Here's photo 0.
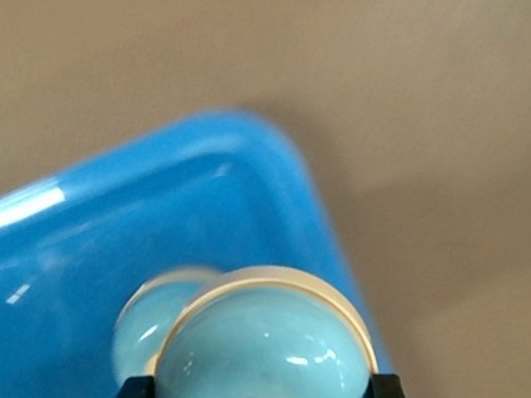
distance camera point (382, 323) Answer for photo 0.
Roughly 27 cm.
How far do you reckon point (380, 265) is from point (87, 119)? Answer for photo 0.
About 15 cm apart.
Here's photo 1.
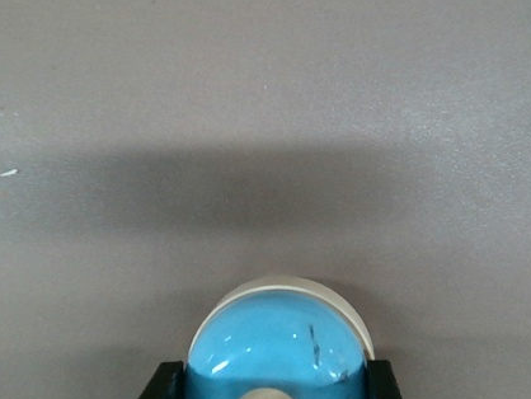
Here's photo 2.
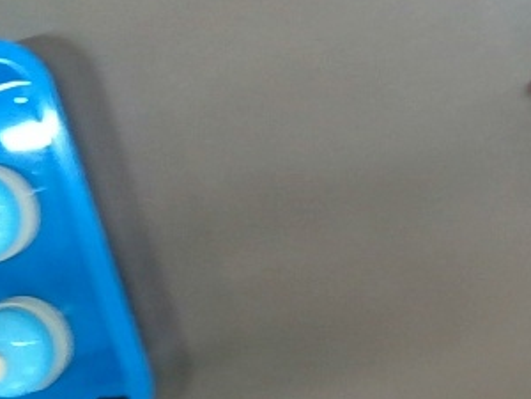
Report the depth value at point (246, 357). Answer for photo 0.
Approximately 13 cm.
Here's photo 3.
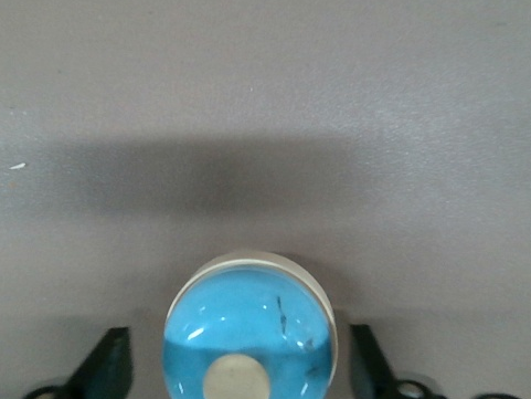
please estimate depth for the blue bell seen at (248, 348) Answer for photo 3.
Estimated at 13 cm.
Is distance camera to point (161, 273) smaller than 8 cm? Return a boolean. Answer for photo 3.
False
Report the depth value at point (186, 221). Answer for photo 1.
About 17 cm.
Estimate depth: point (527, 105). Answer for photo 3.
Roughly 15 cm.
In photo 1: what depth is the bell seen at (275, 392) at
13 cm.
